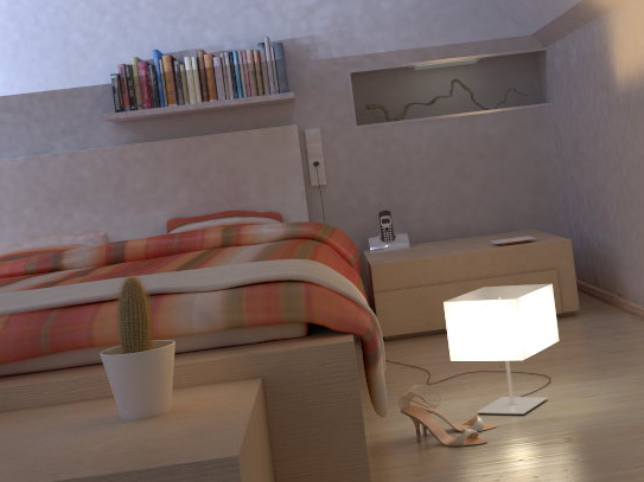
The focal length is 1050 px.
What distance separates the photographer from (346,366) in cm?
233

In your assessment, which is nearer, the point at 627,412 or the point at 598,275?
the point at 627,412

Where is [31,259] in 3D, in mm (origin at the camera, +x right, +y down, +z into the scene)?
(-1147, 72, 4266)

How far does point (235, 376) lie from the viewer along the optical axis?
2328mm

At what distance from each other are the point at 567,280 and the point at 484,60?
5.37 feet

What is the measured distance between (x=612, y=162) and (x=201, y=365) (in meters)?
2.57

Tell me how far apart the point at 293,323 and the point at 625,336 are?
1.81m

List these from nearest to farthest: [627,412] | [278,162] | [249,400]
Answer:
1. [249,400]
2. [627,412]
3. [278,162]

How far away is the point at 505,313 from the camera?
284 centimetres

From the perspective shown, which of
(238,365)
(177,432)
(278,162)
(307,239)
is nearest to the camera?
(177,432)

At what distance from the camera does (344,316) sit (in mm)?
2417

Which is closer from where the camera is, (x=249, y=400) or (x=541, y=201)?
(x=249, y=400)

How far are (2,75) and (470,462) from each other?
3633 millimetres

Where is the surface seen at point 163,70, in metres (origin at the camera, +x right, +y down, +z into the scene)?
(-0.76, -0.82, 5.10)

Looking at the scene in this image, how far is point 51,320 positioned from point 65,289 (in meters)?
0.41

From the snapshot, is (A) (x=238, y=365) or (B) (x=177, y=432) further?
(A) (x=238, y=365)

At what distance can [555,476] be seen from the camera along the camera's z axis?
91.9 inches

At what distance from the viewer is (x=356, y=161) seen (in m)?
5.32

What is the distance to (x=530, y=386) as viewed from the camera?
10.6ft

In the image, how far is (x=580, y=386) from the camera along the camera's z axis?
10.3 feet

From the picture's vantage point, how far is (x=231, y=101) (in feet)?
16.6

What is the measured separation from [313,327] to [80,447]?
827 millimetres

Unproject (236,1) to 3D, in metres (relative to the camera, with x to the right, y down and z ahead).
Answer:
(-0.43, -1.20, 5.27)
